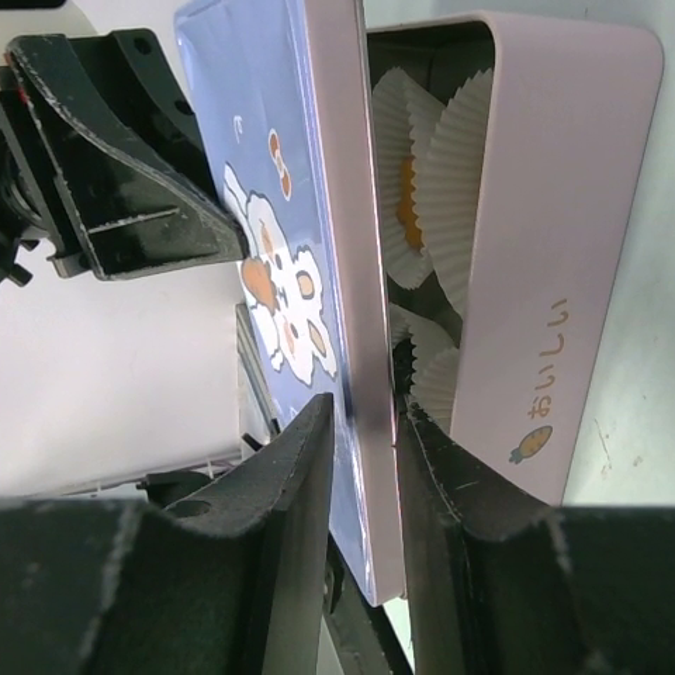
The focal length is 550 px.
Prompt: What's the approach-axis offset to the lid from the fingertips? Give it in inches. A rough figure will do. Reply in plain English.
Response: Something like 2 inches.

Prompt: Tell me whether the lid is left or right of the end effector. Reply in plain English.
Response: Looks like left.

